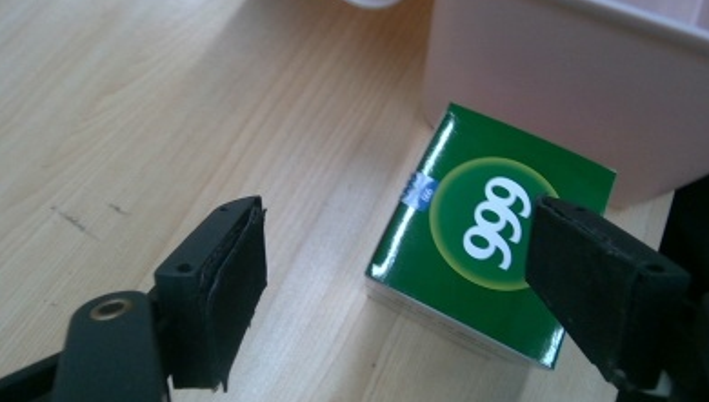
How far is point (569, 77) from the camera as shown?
0.196 metres

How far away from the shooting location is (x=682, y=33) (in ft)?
0.517

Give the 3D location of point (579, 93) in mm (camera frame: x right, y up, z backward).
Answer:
(116, 55, -202)

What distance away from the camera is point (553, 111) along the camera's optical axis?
220 millimetres

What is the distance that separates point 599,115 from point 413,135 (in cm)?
12.0

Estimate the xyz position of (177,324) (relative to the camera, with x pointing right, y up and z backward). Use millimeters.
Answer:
(-30, -21, -67)

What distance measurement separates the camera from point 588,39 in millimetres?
175

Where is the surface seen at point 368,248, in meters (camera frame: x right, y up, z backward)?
(0.009, -0.031, -0.262)

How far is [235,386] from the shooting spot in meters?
0.220

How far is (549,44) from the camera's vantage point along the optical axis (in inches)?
7.29

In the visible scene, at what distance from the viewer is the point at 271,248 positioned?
0.258 m

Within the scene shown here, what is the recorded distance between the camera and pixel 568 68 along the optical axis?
0.192 meters

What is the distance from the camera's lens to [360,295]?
251mm
